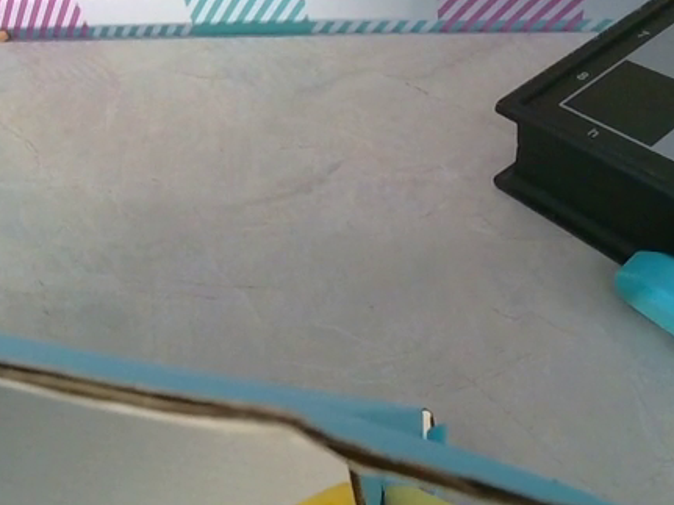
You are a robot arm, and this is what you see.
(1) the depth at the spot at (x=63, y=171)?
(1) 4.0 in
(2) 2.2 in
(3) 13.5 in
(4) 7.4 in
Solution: 3
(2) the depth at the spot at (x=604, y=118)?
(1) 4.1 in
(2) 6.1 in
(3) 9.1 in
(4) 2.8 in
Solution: 3
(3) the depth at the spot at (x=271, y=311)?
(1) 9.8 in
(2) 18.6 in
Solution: 1
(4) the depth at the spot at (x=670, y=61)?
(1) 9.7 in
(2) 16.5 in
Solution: 1
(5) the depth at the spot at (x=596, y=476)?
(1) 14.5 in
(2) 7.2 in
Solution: 2
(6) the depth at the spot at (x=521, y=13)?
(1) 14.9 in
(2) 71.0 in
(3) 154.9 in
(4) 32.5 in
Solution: 1
